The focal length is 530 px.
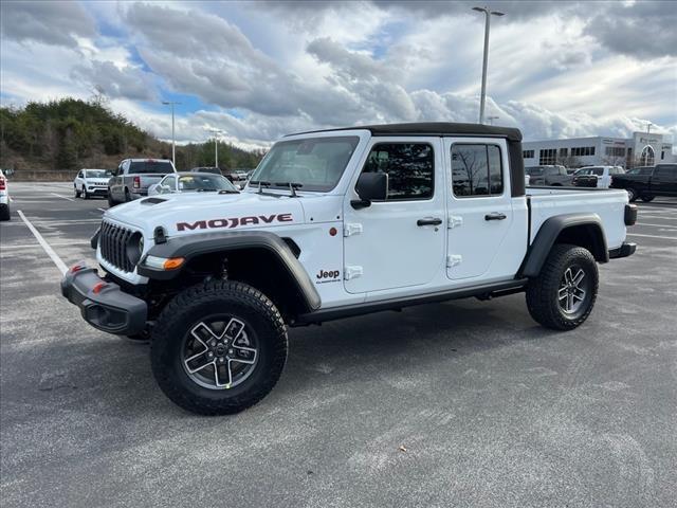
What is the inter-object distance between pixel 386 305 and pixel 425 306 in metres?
2.11

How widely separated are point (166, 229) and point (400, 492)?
79.8 inches

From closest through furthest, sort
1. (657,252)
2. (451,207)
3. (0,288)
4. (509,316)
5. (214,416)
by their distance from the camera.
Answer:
(214,416) → (451,207) → (509,316) → (0,288) → (657,252)

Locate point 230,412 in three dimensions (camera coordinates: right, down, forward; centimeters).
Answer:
(-70, 102, 340)

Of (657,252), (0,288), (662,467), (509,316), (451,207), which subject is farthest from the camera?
(657,252)

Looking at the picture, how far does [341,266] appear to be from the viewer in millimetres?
3783

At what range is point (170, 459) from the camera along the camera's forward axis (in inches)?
114

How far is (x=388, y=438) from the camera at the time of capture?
3.10 m

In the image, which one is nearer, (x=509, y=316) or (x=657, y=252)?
(x=509, y=316)

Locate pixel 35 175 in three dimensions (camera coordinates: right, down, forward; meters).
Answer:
(-38.67, -10.06, 67.44)

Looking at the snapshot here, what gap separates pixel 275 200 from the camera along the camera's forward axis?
3674mm

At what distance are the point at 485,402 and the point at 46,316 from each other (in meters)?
4.53

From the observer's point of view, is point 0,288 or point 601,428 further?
point 0,288

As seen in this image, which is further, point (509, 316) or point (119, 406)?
point (509, 316)

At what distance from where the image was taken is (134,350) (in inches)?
179

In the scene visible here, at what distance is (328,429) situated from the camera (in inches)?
127

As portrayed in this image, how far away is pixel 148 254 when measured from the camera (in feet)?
10.5

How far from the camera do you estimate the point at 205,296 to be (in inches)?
128

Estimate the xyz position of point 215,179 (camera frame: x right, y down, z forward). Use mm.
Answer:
(-3206, -1940, 13750)

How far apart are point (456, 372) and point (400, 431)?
3.51 feet

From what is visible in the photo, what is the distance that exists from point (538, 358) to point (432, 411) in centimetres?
143

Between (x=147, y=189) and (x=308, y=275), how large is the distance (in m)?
14.4

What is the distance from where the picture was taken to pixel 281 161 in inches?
179
